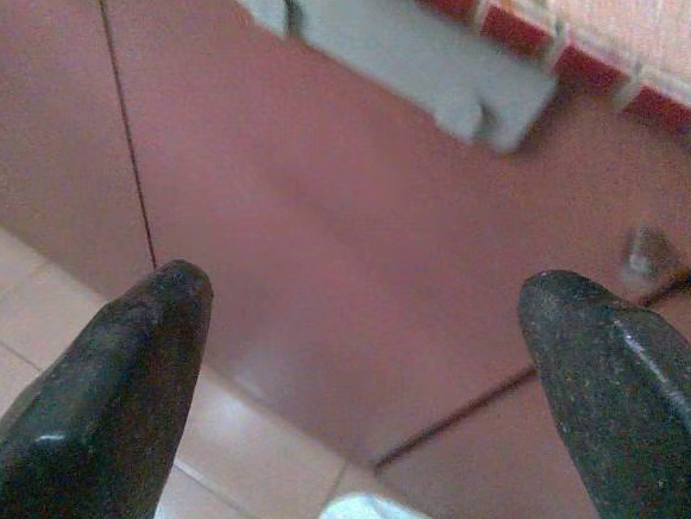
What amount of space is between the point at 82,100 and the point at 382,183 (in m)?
0.268

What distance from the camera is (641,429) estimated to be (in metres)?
0.064

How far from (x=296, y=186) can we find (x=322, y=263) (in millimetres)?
69

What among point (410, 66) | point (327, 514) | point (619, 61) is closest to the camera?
point (619, 61)

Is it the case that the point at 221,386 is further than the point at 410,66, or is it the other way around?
the point at 221,386

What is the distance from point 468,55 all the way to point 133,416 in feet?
0.510

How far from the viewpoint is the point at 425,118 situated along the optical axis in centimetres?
21.2

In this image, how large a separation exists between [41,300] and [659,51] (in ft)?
2.828

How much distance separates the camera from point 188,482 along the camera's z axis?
0.668 m

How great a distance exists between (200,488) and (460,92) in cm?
66.8

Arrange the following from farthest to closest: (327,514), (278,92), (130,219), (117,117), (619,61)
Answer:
(327,514) → (130,219) → (117,117) → (278,92) → (619,61)

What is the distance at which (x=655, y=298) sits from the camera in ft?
0.715

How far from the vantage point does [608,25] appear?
0.111 m

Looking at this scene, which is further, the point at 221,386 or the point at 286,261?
the point at 221,386

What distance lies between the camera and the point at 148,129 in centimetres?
35.2

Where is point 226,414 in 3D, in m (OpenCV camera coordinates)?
(-0.180, 0.235, 0.721)

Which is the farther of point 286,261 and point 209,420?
point 209,420

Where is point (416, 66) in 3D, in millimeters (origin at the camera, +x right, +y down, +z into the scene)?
(27, -73, 181)

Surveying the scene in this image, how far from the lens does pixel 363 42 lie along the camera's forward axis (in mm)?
187

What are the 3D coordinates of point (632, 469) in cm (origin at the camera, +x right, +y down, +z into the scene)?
(3.9, 2.9, 6.6)

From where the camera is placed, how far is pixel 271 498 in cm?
67.8

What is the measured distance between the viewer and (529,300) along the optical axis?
97 millimetres

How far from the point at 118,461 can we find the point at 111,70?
335 mm
